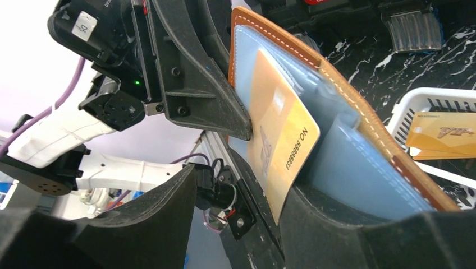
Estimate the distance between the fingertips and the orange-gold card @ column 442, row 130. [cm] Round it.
31 centimeters in a straight line.
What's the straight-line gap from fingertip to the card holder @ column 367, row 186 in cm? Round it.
It measures 8 centimeters.
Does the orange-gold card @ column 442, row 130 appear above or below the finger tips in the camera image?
The orange-gold card @ column 442, row 130 appears above the finger tips in the camera image.
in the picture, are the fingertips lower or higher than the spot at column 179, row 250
In the picture, the fingertips appear higher than the spot at column 179, row 250.
